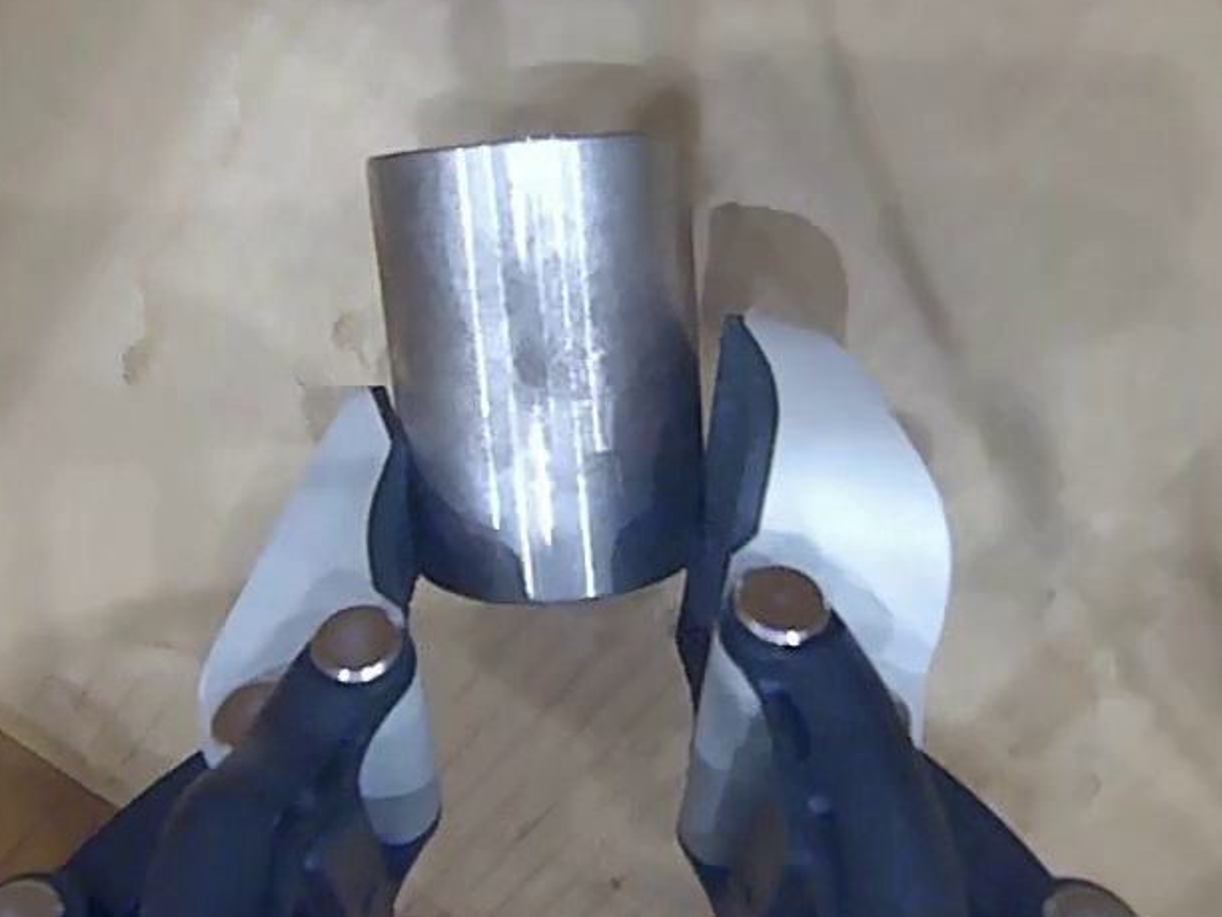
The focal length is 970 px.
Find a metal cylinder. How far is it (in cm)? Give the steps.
Position in the image: (536, 356)
Edge pixels: (522, 136), (569, 601)
Size in the image = √((569 - 522)² + (601 - 136)²) = 467 px
Actual size ≈ 4.9 cm
Depth = focal length · actual size / size in the image = 970 · 4.9 / 467 = 10.2 cm
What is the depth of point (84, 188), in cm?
14.1
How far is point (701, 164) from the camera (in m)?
0.132
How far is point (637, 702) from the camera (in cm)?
16.1
